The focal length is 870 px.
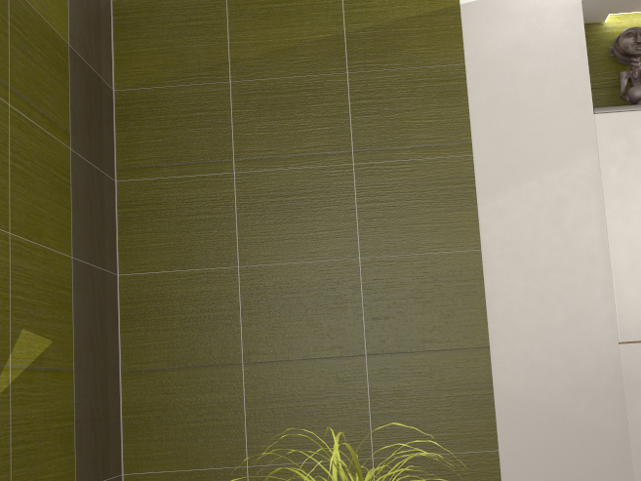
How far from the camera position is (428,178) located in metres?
3.72

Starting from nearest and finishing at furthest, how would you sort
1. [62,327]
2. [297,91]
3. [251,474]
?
[62,327]
[251,474]
[297,91]

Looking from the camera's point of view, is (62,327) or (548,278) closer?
(62,327)

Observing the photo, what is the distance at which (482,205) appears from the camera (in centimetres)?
369

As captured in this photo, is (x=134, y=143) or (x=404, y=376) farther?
(x=134, y=143)

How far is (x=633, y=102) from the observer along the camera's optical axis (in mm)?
3930

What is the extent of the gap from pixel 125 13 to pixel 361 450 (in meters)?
2.20

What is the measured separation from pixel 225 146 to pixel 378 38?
828 mm

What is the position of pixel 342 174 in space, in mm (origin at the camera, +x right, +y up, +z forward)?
(98, 288, 3759)

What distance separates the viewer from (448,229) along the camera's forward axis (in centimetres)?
368

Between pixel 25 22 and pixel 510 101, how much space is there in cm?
198

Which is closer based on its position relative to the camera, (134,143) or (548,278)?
(548,278)

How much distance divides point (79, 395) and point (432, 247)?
154 cm

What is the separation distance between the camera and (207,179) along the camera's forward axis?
12.5 feet

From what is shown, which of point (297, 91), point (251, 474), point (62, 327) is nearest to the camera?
point (62, 327)

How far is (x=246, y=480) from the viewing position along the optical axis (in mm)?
3582

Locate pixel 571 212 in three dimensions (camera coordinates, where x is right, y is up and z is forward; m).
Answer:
(1.07, 0.12, 3.65)

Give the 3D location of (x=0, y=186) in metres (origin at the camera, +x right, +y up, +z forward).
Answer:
(-0.97, 0.16, 2.70)

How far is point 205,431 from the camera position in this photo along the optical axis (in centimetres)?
363

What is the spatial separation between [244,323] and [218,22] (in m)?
1.35

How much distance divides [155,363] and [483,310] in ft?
4.61

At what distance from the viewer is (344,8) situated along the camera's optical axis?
3882mm

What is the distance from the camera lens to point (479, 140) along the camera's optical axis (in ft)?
12.3
